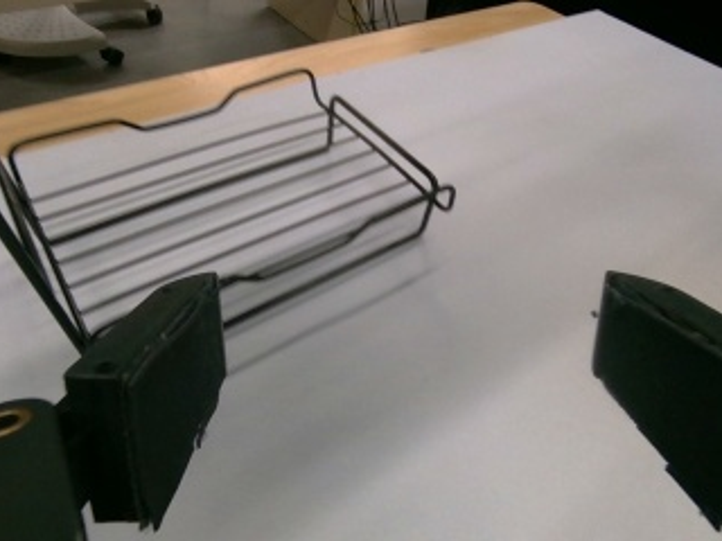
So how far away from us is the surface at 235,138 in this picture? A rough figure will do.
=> 14 in, roughly.
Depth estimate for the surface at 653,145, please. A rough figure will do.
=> The camera is 16 in from the surface at 653,145.
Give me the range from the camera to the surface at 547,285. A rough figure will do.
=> I'd estimate 12 in.
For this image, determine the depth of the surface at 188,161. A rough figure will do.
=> Looks like 14 in.
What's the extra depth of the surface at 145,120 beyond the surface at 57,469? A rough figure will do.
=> About 14 in.
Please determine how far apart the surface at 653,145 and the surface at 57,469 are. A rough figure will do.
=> They're about 19 in apart.
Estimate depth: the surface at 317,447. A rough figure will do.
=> Depth: 9 in.
